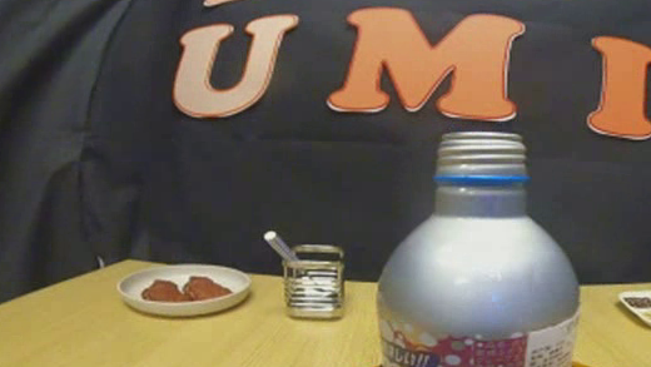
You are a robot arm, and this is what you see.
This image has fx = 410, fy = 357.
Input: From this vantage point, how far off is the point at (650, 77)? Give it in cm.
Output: 55 cm
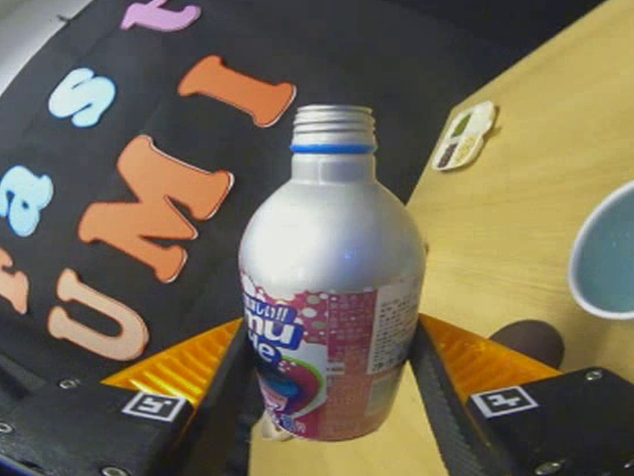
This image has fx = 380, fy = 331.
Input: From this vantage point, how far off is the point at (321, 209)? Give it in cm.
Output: 11 cm
